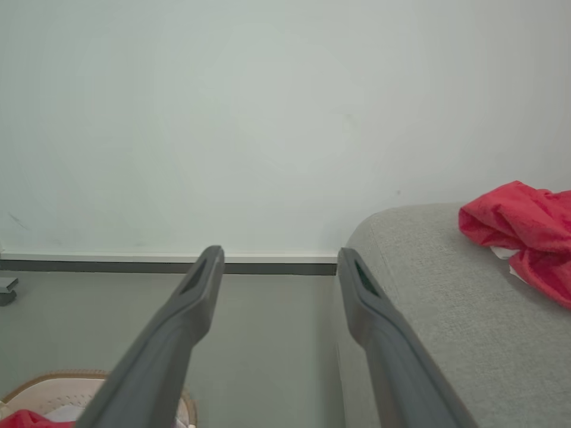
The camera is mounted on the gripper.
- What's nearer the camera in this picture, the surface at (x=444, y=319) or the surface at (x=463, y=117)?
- Pretty sure it's the surface at (x=444, y=319).
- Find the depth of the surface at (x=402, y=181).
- It's about 68.6 cm away.
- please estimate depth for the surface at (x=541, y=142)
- It's 62.5 cm away.
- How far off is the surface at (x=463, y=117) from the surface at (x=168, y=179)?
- Around 67.5 cm.
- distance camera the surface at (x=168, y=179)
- Maybe 71.2 cm.
